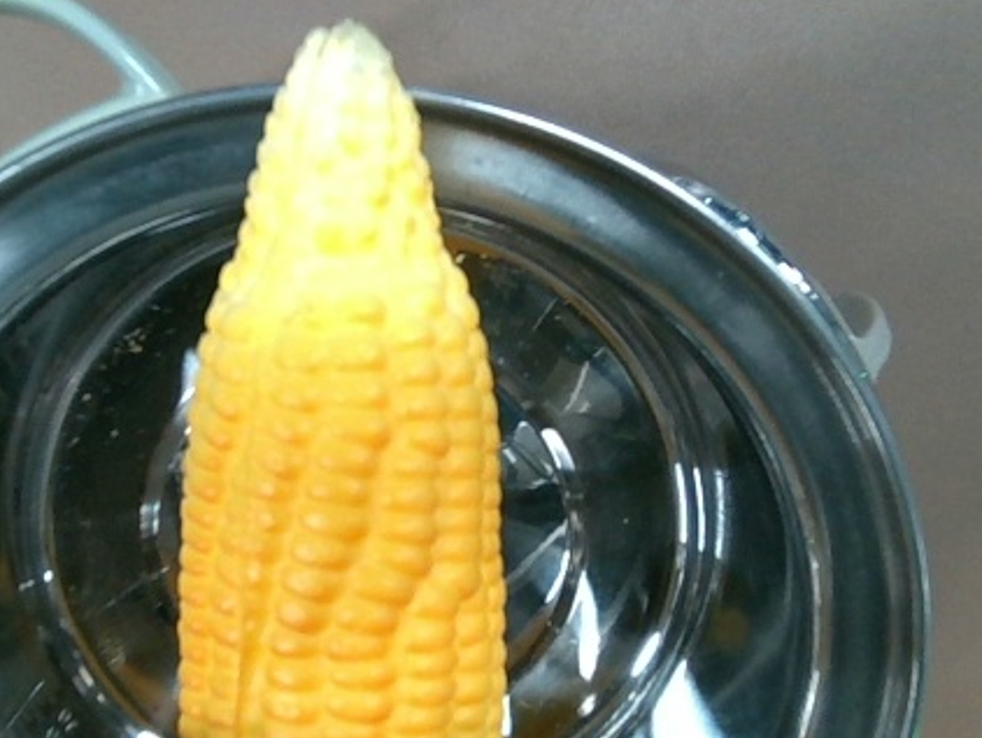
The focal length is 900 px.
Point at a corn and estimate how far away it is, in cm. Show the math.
Pixel: (350, 529)
Edge pixels: (182, 520), (499, 520)
Span in pixels = 499 − 182 = 317 px
Physical span ≈ 4.0 cm
Depth = focal length × physical span ÷ span in pixels = 900 × 4.0 ÷ 317 = 11.4 cm
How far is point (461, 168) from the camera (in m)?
0.155
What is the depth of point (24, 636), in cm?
23.7
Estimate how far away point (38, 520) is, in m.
0.240
